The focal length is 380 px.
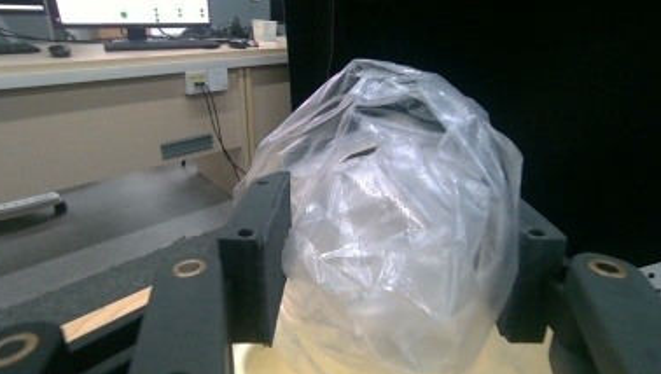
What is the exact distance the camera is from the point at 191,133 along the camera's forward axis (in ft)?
5.004

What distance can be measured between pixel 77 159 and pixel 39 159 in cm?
10.7

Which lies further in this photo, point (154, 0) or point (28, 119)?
point (154, 0)

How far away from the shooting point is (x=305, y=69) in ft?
4.896

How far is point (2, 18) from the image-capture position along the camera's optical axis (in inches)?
67.40

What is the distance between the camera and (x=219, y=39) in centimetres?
167.6

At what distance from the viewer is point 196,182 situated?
2107 mm

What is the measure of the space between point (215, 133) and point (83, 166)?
1.618 ft

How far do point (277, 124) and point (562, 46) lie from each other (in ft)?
4.123

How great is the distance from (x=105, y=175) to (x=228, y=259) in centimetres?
153.7

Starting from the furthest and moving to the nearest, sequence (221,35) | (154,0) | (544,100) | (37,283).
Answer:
(221,35)
(154,0)
(37,283)
(544,100)

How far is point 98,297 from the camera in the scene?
1.300 metres

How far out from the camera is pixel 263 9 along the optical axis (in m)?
3.611

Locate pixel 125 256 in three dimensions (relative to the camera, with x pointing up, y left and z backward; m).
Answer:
(-0.273, 0.813, -1.504)

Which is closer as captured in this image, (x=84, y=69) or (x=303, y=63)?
(x=84, y=69)

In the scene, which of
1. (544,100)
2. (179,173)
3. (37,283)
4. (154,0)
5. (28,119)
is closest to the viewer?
(544,100)

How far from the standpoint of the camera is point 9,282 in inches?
53.34

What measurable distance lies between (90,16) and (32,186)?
0.702 metres

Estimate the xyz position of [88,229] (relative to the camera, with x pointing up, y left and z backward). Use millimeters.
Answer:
(-187, 1060, -1660)

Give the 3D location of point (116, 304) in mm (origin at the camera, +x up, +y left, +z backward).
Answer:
(-138, 250, -445)

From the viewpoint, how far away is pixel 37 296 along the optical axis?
129.7 cm

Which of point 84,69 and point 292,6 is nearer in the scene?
point 84,69

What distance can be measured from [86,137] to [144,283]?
1.806 feet
